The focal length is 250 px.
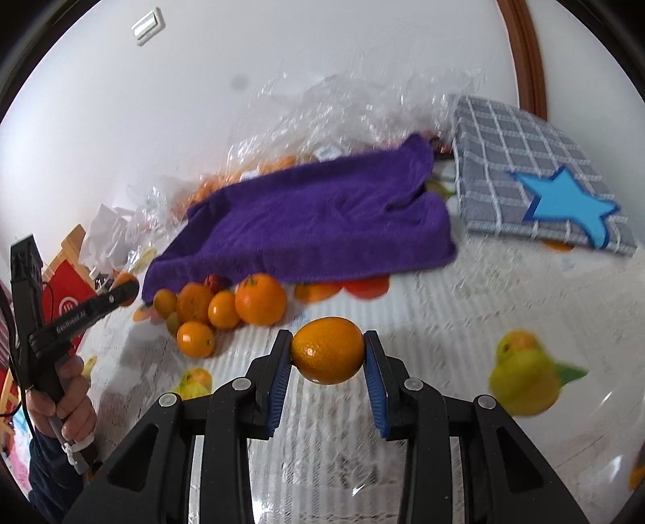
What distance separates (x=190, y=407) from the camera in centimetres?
6.5

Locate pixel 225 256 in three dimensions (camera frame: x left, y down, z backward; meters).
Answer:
(0.100, -0.017, -0.230)

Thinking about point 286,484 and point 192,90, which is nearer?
point 286,484

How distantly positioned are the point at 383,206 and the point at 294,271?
0.13 metres

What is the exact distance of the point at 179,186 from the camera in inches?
16.78

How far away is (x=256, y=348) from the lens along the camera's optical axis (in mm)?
186

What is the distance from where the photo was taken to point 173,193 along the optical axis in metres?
0.42

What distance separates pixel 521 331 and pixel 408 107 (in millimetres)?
334

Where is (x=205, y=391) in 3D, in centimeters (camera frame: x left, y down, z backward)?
(9.5, 9.3, -16.3)

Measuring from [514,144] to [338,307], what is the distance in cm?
33.9

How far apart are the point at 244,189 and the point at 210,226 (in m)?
0.09

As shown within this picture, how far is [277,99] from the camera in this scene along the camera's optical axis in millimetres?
396

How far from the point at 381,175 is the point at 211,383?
31.9 centimetres

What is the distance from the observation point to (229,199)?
401mm

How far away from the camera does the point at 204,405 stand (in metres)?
0.07

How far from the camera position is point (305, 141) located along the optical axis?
1.354 ft

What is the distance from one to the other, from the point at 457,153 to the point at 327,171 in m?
0.19

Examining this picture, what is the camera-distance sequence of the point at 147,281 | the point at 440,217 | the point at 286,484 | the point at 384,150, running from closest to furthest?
the point at 286,484 → the point at 440,217 → the point at 147,281 → the point at 384,150

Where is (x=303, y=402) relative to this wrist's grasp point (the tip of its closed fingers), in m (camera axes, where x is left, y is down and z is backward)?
(0.016, 0.046, -0.015)

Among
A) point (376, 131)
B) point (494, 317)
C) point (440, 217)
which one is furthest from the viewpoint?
point (376, 131)

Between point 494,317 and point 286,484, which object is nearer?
point 286,484

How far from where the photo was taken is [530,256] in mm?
166

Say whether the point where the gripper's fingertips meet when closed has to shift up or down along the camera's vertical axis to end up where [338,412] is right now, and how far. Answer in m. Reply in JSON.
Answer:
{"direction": "down", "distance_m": 0.047}

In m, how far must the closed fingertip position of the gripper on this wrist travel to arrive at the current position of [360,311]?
0.06

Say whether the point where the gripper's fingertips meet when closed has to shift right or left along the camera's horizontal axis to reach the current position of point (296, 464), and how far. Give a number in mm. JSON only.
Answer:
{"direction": "left", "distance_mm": 19}

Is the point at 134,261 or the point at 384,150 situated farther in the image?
the point at 134,261

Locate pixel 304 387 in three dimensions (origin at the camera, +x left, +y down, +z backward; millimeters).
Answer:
(15, 75, -152)
